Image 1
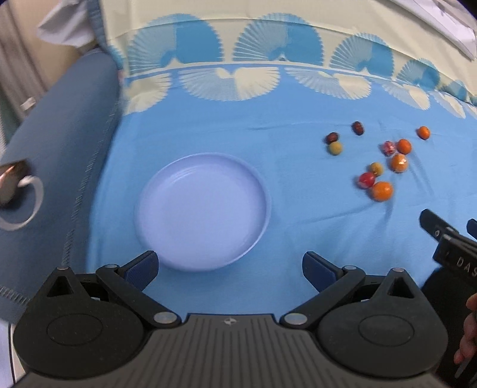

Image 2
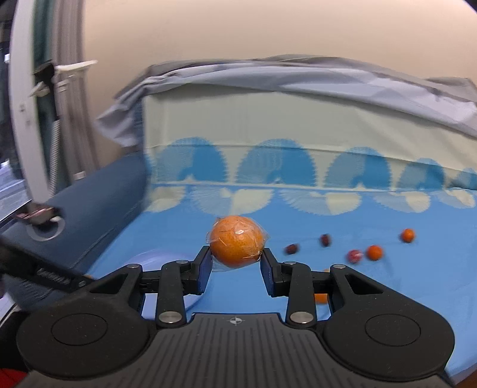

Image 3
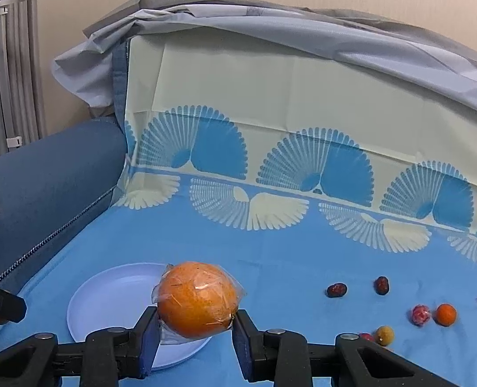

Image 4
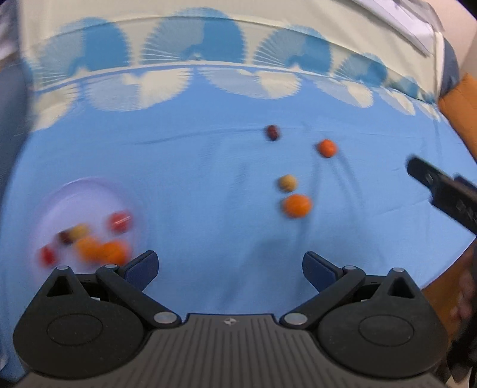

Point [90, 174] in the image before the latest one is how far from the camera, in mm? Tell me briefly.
Close to 619 mm.

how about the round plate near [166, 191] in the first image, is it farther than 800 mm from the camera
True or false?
false

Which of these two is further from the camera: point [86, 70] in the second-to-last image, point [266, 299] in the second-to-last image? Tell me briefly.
That's point [86, 70] in the second-to-last image.

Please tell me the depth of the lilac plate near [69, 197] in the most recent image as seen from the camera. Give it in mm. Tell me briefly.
279 mm, roughly.

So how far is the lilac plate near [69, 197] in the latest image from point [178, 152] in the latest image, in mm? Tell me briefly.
I get 201 mm.

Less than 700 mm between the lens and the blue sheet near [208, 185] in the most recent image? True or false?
true

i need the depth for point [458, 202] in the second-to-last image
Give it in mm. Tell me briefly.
Maybe 701 mm.

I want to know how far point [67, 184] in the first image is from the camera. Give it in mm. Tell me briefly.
Roughly 287 mm from the viewpoint.

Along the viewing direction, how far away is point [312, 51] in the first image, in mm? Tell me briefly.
The depth is 520 mm.

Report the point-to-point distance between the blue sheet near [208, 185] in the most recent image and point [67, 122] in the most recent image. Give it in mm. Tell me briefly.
approx 375 mm

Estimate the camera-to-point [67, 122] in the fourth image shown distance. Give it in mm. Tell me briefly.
That's 381 mm.

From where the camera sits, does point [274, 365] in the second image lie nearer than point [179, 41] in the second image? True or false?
true

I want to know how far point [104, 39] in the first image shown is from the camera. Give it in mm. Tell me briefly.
Close to 424 mm.

